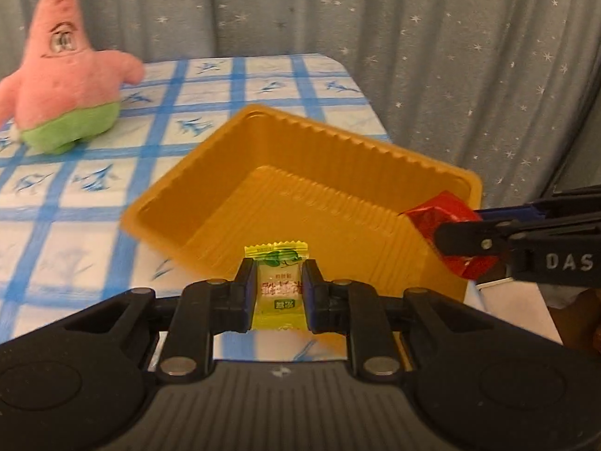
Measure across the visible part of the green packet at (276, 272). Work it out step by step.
True size ≈ 3.8 cm
Opposite edges: (276, 242), (276, 329)
Size in the image = 329 - 242 = 87 px
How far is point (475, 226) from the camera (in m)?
0.16
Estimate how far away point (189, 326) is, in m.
0.07
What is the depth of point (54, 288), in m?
0.28
